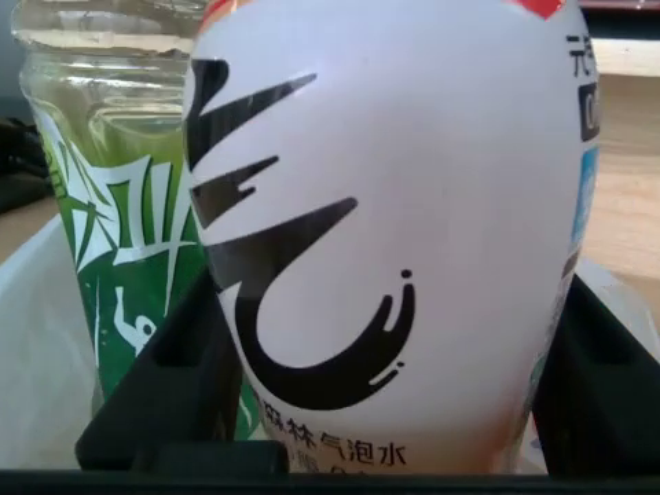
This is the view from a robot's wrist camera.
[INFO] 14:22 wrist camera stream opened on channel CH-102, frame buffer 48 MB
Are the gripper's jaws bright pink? No, the gripper's jaws are black.
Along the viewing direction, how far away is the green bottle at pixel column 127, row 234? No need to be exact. 133 millimeters.
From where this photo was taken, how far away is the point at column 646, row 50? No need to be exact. 254 millimeters.
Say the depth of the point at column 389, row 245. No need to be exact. 62 millimeters.
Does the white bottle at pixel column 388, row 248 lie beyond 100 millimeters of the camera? No.
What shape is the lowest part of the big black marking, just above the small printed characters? It is a curved hook shape.
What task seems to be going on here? The gripper seems to be picking up or placing a white drink bottle.
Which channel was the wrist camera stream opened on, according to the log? The stream was opened on channel CH-102.
